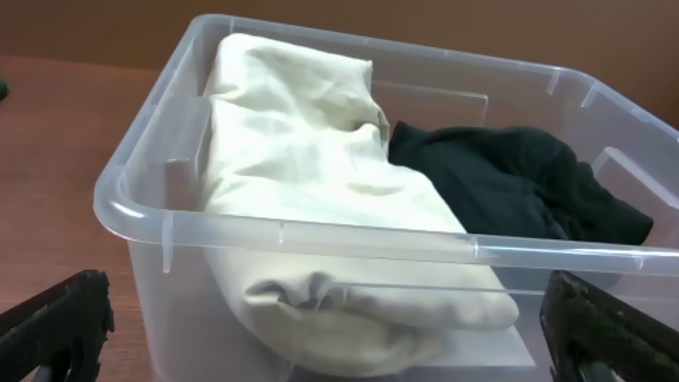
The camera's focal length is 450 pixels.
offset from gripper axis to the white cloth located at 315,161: 0.9 cm left, 9.0 cm down
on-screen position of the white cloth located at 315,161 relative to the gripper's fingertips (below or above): above
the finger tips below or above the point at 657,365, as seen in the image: above
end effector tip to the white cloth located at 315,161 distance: 23.4 cm
